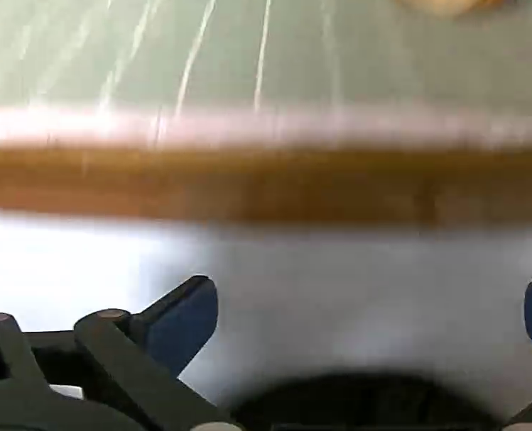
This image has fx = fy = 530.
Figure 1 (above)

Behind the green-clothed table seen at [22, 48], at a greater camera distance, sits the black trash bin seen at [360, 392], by 0.163m.
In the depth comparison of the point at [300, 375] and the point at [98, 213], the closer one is the point at [98, 213].
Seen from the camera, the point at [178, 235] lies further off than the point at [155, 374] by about 0.219m.
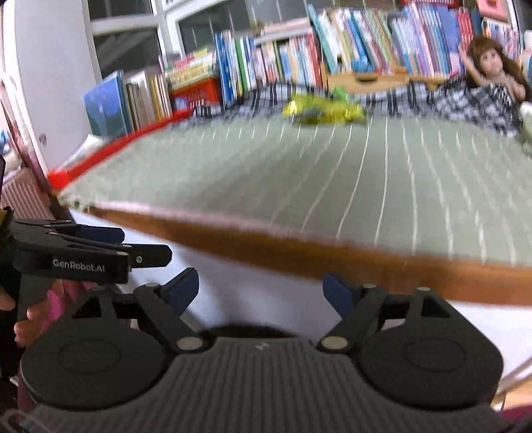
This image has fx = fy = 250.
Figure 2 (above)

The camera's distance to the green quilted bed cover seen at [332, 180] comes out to 0.255m.
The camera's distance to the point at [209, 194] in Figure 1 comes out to 0.237m.
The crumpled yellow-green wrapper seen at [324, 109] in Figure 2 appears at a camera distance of 0.394m.
